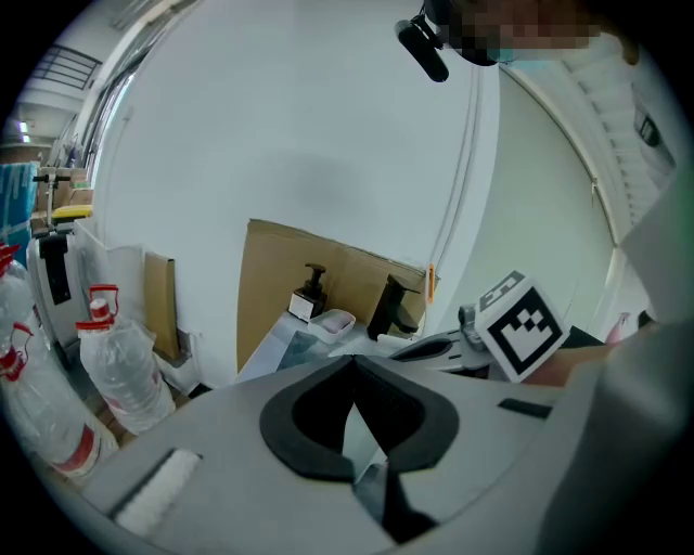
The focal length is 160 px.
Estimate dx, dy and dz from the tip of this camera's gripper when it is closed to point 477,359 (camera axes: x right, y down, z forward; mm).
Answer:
(105, 20, 1)

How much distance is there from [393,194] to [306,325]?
433mm

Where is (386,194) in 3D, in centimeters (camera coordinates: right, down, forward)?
(11.3, -23.8, 44.2)

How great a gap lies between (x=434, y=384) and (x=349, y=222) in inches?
17.53

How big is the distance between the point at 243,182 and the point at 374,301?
55.1cm

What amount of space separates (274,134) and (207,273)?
51.9cm

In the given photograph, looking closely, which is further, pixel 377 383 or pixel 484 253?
pixel 484 253

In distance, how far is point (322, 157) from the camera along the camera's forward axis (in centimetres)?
41.0

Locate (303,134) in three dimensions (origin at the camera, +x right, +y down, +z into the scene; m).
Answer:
(-0.133, -0.421, 0.389)

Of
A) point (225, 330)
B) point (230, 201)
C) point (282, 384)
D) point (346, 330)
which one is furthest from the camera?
point (225, 330)

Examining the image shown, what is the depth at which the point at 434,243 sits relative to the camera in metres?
0.481

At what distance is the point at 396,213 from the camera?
0.455 metres

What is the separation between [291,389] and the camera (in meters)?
0.063

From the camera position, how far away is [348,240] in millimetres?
467

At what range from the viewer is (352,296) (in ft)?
1.580

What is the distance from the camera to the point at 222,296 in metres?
0.502

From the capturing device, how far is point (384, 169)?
0.424 metres

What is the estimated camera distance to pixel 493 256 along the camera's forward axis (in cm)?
58.6

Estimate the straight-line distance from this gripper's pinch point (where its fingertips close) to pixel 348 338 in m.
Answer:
0.290

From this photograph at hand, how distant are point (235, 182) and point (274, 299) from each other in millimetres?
396

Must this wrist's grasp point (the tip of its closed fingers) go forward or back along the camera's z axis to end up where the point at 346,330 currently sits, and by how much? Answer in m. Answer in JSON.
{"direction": "forward", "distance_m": 0.278}

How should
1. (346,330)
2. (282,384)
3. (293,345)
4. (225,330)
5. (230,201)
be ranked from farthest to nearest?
1. (225,330)
2. (230,201)
3. (346,330)
4. (293,345)
5. (282,384)

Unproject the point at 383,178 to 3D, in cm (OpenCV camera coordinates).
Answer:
(10.3, -28.5, 43.0)

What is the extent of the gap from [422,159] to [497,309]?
0.512 meters

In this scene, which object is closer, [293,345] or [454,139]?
[293,345]

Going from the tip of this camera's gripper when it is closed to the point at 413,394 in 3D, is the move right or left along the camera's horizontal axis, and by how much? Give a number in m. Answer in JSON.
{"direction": "right", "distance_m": 0.020}

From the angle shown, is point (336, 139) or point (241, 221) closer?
point (336, 139)
